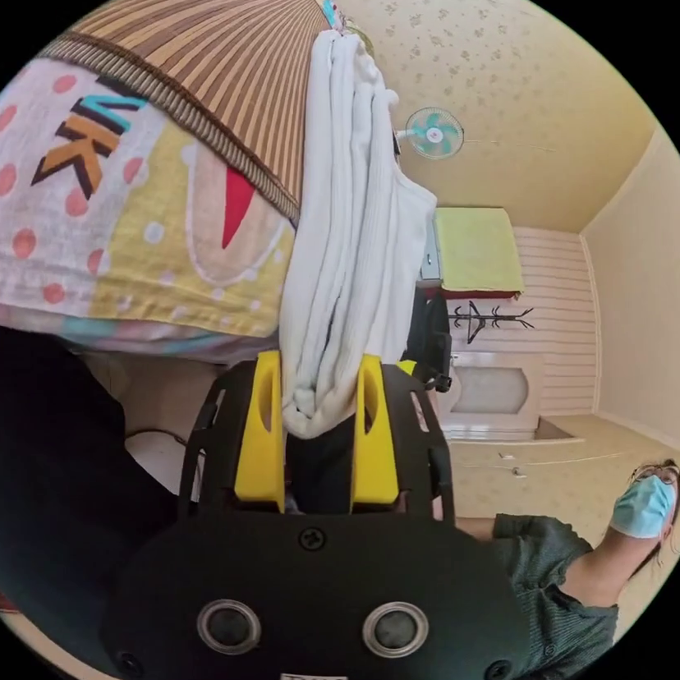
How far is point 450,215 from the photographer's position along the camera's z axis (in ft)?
6.13

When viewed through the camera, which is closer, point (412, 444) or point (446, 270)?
point (412, 444)

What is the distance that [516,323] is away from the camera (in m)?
1.94

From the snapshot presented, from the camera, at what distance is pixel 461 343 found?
2.06 metres

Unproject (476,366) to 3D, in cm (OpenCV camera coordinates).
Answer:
(132.5, 23.5, 201.2)

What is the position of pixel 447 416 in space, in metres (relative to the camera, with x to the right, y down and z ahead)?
(1.063, 0.725, 2.038)

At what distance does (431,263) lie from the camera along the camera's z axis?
1837mm

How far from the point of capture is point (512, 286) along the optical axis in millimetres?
1741

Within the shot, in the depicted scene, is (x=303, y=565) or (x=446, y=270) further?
(x=446, y=270)

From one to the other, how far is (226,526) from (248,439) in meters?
0.03

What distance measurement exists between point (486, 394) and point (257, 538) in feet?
8.06

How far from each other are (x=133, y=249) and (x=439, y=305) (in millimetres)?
950

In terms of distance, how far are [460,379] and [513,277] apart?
3.515 ft

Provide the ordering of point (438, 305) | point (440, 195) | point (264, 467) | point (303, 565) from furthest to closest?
point (440, 195), point (438, 305), point (264, 467), point (303, 565)

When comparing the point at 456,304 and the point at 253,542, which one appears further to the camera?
the point at 456,304

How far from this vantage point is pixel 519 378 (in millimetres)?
1898

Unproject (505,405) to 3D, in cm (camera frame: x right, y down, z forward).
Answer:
(165.5, 60.6, 190.6)

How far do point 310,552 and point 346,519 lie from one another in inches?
0.48

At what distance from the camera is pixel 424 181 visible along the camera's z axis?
1.61 metres

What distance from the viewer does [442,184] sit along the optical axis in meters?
1.61

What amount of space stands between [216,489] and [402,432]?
66 millimetres

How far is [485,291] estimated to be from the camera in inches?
72.54

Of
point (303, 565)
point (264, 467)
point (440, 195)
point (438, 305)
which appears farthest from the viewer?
point (440, 195)
